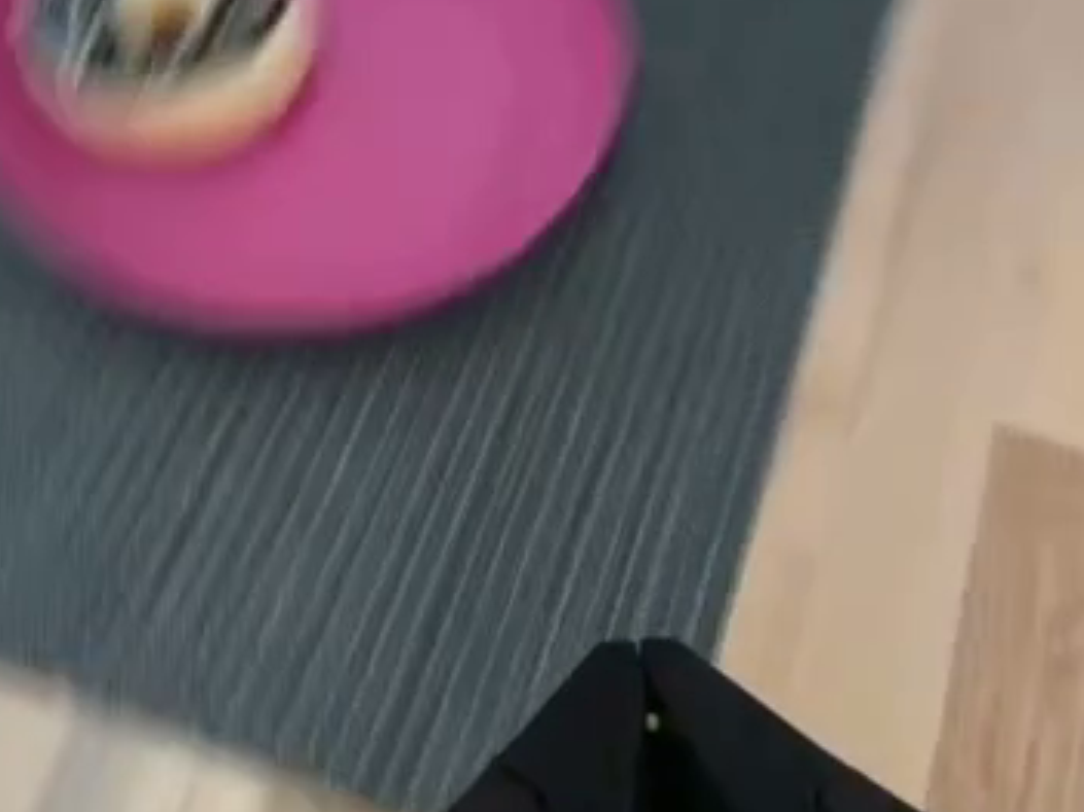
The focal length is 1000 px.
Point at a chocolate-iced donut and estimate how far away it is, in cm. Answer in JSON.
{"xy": [165, 32], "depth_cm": 28.7}
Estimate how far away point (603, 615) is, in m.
0.28
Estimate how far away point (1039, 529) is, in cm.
29.6
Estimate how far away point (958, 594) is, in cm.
28.7
